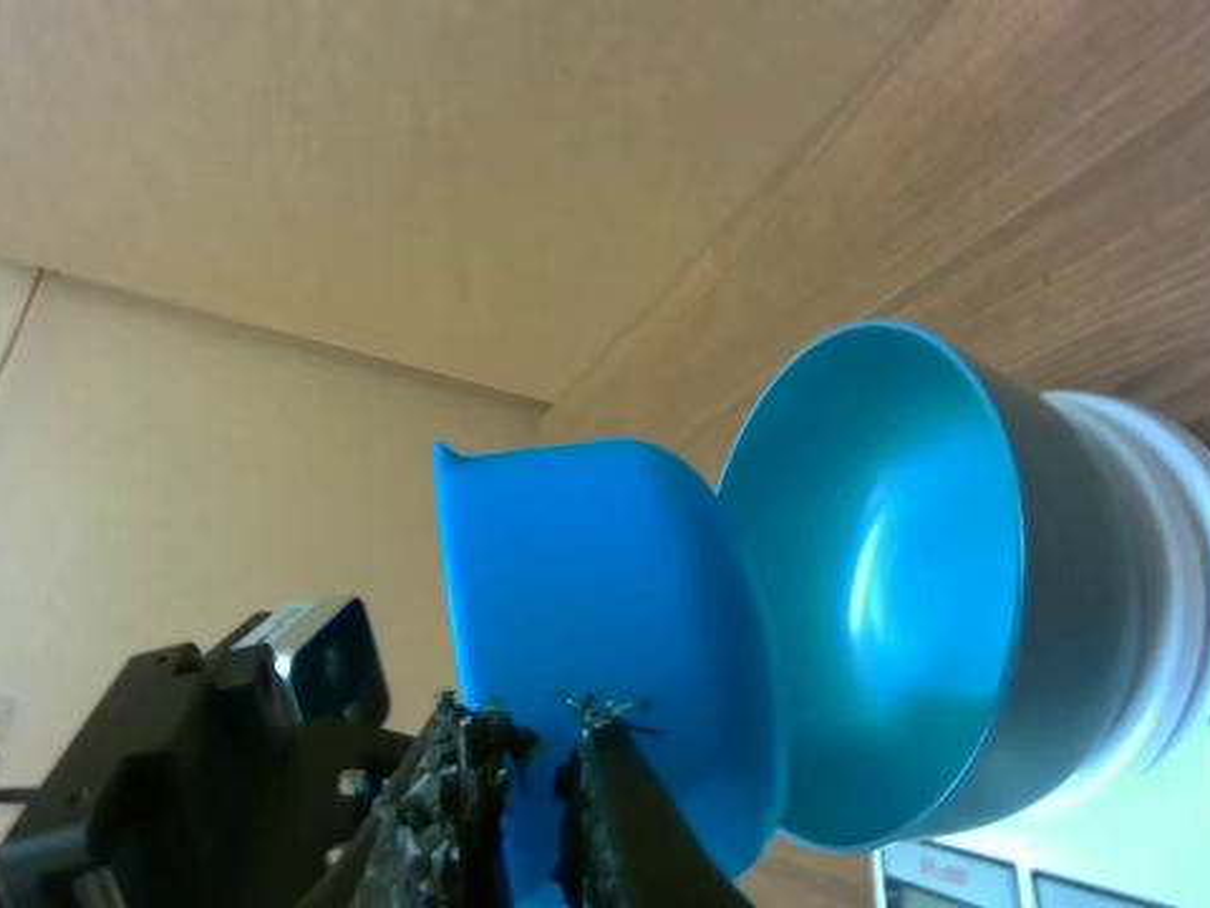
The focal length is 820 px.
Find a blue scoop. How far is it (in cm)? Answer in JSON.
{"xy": [601, 604], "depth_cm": 11.3}
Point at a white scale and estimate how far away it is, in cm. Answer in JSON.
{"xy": [1173, 828], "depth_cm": 22.3}
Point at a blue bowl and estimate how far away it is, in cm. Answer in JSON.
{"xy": [916, 500], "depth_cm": 31.3}
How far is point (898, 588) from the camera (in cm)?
31.8
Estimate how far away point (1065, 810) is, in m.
0.251
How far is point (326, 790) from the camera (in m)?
0.158
